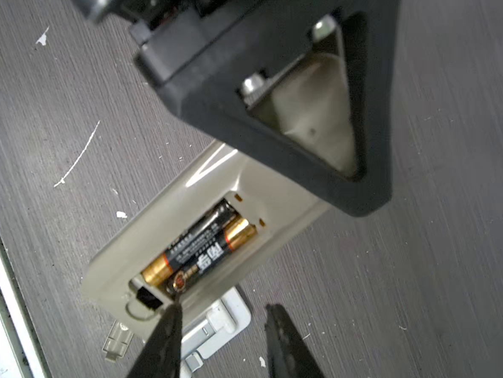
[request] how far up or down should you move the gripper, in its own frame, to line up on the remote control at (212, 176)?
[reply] Up by 3.4 centimetres
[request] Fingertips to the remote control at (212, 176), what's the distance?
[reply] Roughly 4.4 centimetres
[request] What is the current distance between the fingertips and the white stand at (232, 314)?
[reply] Roughly 25.2 centimetres
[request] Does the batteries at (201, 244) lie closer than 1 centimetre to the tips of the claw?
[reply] No
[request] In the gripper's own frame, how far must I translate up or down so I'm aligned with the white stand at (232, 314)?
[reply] Down by 20.4 centimetres
